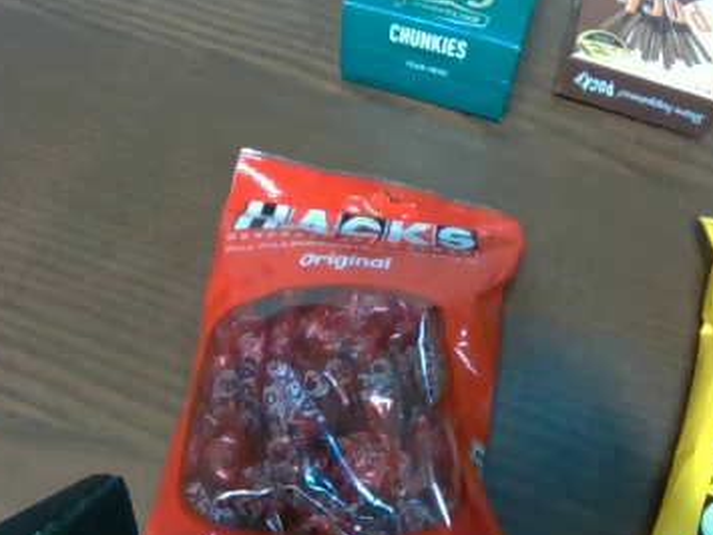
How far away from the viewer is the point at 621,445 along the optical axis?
20.9 centimetres

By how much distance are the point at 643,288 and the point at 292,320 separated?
0.143 metres

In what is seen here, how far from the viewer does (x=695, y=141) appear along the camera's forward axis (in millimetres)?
303

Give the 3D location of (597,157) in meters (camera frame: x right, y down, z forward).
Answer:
(0.111, -0.051, 0.292)

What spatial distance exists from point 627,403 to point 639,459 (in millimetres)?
21

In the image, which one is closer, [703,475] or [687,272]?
[703,475]

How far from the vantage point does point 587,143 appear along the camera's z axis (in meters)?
0.297

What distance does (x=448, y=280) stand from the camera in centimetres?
20.8

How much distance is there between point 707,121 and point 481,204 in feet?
0.407

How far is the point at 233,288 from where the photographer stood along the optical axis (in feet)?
0.696

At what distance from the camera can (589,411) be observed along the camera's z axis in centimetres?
21.6

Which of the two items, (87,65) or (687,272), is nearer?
(687,272)

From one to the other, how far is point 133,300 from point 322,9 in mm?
193

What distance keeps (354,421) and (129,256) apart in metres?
0.116

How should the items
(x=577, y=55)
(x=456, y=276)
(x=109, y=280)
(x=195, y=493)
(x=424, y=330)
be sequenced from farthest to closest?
(x=577, y=55), (x=109, y=280), (x=456, y=276), (x=424, y=330), (x=195, y=493)

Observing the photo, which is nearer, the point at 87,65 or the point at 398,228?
the point at 398,228

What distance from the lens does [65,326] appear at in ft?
0.746

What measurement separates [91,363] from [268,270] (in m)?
0.065

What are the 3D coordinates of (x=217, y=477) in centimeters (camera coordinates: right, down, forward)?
(-3.5, 5.4, 17.1)

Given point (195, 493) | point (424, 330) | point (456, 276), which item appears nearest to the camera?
point (195, 493)

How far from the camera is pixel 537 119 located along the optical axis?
30.5cm

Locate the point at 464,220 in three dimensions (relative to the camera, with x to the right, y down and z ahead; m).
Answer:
(0.043, -0.018, 0.252)

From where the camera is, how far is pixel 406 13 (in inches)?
10.87
